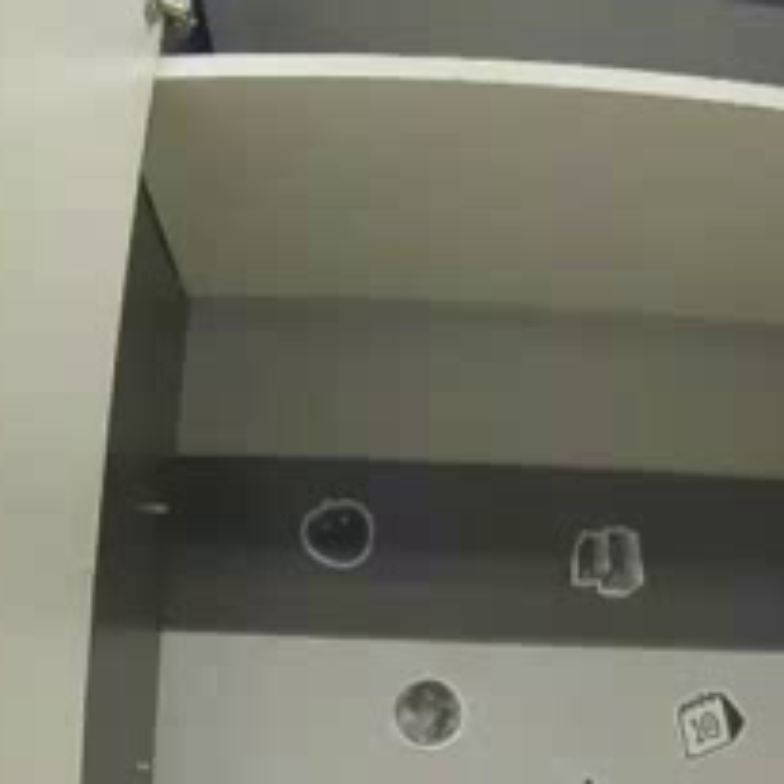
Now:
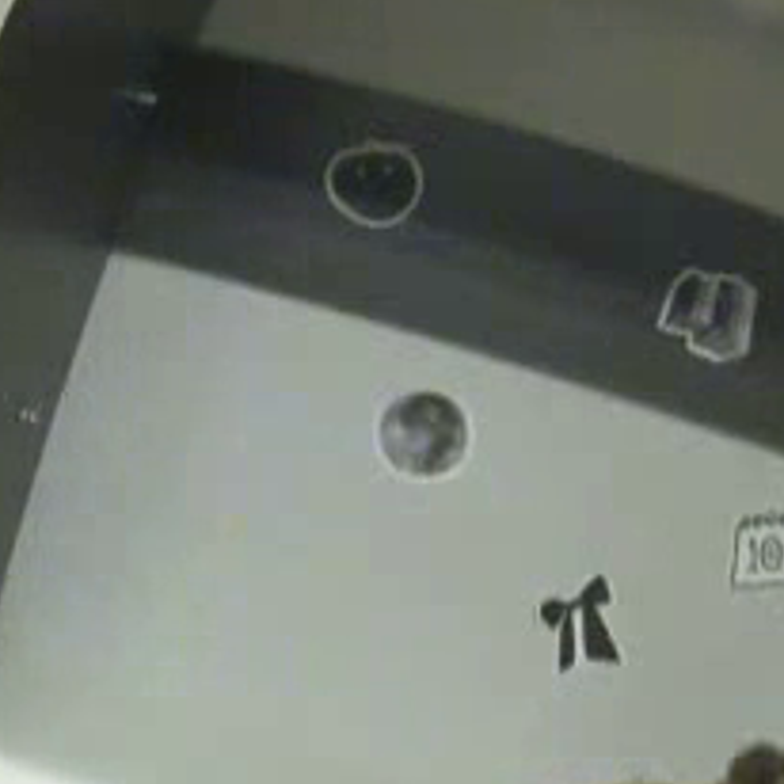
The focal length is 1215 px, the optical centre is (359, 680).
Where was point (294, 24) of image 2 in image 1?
[244, 421]
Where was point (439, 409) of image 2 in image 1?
[434, 690]
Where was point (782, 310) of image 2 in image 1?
[661, 541]
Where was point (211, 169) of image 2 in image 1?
[218, 551]
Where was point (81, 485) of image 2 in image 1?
out of view
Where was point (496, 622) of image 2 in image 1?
out of view
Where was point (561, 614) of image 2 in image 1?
out of view
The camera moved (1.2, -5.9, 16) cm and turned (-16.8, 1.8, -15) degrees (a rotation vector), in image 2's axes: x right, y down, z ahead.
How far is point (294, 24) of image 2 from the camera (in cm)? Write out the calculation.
Same point in image 1: (244, 421)
Lens distortion: too large to triangulate
Estimated depth: about 49.9 cm
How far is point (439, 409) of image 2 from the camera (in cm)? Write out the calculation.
Same point in image 1: (434, 690)
Lens distortion: too large to triangulate
Estimated depth: about 54.7 cm
